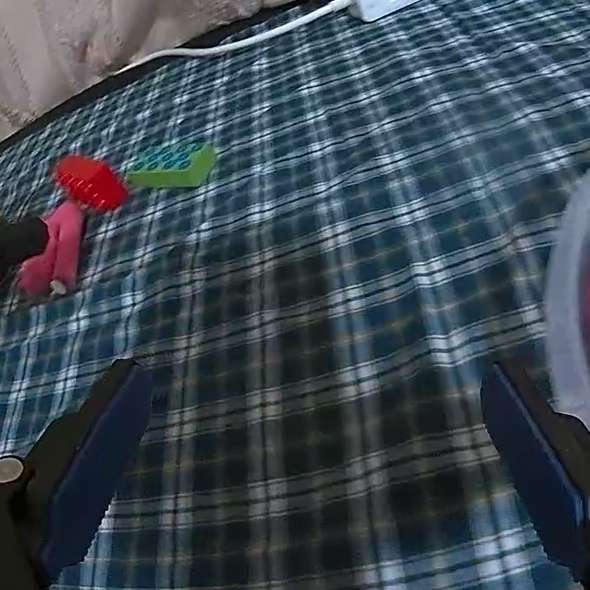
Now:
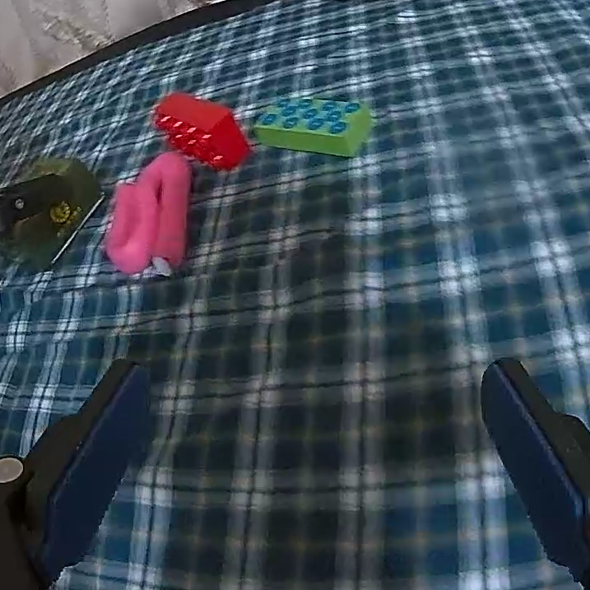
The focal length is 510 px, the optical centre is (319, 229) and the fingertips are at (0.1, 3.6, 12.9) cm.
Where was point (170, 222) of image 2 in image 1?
[65, 254]
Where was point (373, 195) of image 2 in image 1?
[209, 212]
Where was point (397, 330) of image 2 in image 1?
[213, 306]
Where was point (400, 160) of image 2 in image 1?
[232, 183]
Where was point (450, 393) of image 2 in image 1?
[245, 350]
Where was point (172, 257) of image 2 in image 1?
[66, 280]
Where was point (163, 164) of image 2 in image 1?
[62, 212]
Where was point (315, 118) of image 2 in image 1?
[170, 160]
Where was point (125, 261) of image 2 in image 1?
[34, 288]
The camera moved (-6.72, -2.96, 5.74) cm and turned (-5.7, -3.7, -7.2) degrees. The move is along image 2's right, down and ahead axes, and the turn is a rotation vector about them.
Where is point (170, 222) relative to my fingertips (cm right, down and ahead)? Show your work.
Match in image 1: (65, 254)
Lens distortion: too large to triangulate
Depth by eye ≈ 24.6 cm
Right of the camera ≈ -7.4 cm
Down from the camera ≈ -0.3 cm
From the fingertips = (right, down, depth) − fingertips = (-7.4, -0.3, 24.6) − (0.1, 3.6, 12.9) = (-7.5, -3.9, 11.7) cm
Would the fingertips close on that exact spot? no
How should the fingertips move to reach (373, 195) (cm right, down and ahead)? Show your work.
Match in image 1: (209, 212)
Lens distortion: small
Corrected for the turn = (209, 212) rotated by (5.7, 3.7, 7.2) degrees = (248, 150)
Parallax in x = 248 − 373 = -125 px
Pixels from centre = 248 − 319 = -71 px
Depth = (focal length × move right − pixels from centre × move ahead) ÷ parallax = (510 × (-6.72) − (-71) × 5.74) ÷ (-125) = (-3427.2 − (-407.54)) ÷ (-125) = -3019.66 ÷ (-125) = 24.2 cm
Right of the camera = (x − centre x) × depth ÷ focal length = (373 − 319) × 24.2 ÷ 510 = 2.6 cm
Down from the camera = (y − centre y) × depth ÷ focal length = (195 − 229) × 24.2 ÷ 510 = -1.6 cm
From the fingertips = (right, down, depth) − fingertips = (2.6, -1.6, 24.2) − (0.1, 3.6, 12.9) = (2.5, -5.2, 11.3) cm
Would the fingertips close on that exact spot? no
